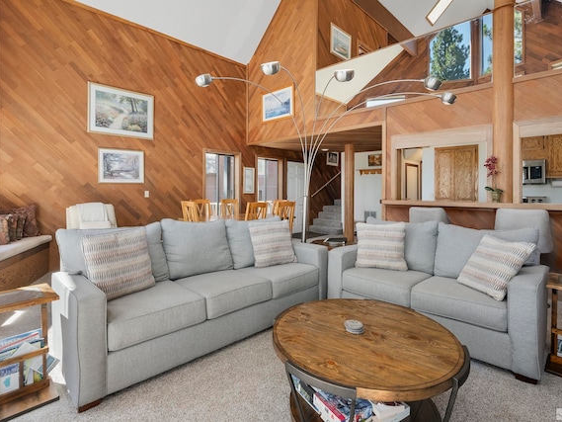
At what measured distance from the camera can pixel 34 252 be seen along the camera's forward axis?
4.25 m

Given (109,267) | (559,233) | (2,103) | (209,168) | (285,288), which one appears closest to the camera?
(109,267)

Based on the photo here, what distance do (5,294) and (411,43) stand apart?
551cm

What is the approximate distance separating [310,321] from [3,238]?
3.88 m

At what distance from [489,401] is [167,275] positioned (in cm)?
236

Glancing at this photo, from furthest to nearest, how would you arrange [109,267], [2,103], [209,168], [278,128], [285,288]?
[209,168], [278,128], [2,103], [285,288], [109,267]

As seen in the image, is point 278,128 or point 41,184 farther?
point 278,128

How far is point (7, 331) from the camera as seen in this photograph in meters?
2.72

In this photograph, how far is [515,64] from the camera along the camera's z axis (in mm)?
3904

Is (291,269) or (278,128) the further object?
(278,128)

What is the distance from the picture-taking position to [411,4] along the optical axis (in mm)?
6573

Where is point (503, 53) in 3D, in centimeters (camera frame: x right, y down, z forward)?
(278, -196, 391)

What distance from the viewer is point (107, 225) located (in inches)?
193

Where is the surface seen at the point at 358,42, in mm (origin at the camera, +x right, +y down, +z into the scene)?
(1751, -3824, 7174)

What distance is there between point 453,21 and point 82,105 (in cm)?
827

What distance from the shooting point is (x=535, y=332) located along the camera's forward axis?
6.20ft

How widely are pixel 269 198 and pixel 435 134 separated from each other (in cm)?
474

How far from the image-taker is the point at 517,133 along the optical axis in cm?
387

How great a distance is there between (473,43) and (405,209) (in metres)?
2.44

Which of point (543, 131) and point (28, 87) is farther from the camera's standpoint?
point (28, 87)

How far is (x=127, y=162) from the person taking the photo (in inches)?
221

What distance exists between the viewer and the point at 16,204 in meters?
4.58

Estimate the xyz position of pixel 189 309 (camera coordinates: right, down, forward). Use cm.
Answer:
(-61, 66, 214)
